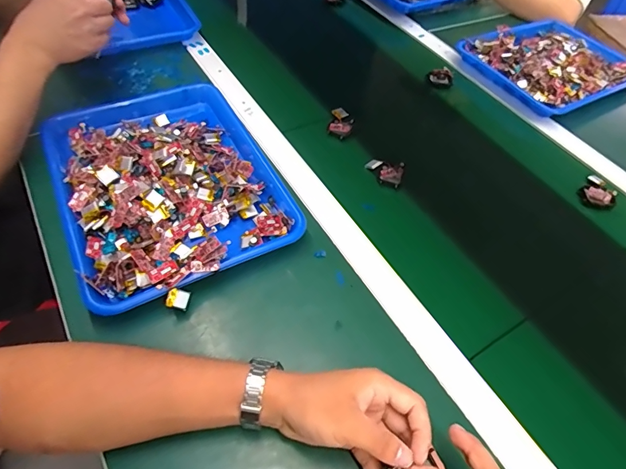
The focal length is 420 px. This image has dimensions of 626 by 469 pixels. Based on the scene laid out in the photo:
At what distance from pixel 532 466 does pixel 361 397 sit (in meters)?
0.22

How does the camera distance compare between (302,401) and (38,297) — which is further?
(38,297)

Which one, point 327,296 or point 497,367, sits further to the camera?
point 497,367

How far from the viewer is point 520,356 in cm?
54.5

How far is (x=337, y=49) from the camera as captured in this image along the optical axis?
5.863 ft

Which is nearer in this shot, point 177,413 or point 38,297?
point 177,413

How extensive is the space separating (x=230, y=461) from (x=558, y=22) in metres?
1.02

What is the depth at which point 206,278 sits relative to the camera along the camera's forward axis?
0.45m

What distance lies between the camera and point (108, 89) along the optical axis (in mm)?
659

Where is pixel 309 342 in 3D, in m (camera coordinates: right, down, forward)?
(-0.003, 0.113, 0.437)

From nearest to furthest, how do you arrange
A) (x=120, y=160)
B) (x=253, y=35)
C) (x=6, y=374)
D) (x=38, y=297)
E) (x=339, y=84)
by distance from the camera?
(x=6, y=374) < (x=120, y=160) < (x=38, y=297) < (x=253, y=35) < (x=339, y=84)

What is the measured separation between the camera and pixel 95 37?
528mm

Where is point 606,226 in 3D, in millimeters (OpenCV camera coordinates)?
(402, -12, 562)

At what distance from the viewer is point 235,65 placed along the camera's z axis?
67.70 inches

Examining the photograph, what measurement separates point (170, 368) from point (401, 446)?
196 mm

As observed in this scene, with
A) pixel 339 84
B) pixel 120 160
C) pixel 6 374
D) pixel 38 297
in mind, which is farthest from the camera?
pixel 339 84

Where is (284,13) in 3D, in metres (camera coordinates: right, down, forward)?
(-0.109, -0.831, 1.537)

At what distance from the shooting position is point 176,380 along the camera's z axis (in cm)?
34.7

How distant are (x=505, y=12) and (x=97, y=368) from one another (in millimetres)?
1046

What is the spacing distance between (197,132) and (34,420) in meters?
0.38

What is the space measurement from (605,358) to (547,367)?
16.72 inches

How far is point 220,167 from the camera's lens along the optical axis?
21.19 inches

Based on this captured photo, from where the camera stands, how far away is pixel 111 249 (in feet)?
1.44
